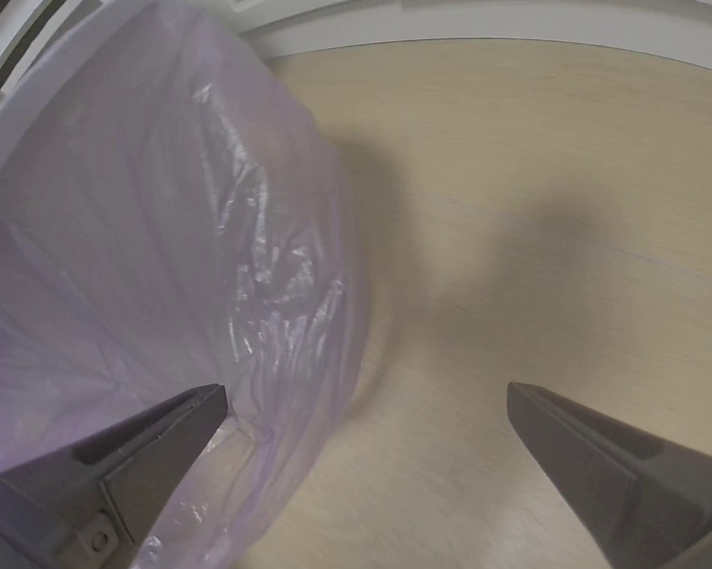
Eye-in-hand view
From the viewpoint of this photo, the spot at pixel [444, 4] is 0.276 meters away.
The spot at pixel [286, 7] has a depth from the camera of 0.380 meters.
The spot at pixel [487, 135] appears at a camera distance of 0.257 meters.
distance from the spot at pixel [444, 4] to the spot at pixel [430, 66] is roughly 0.085 meters
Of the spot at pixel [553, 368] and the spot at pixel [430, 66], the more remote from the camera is the spot at pixel [430, 66].
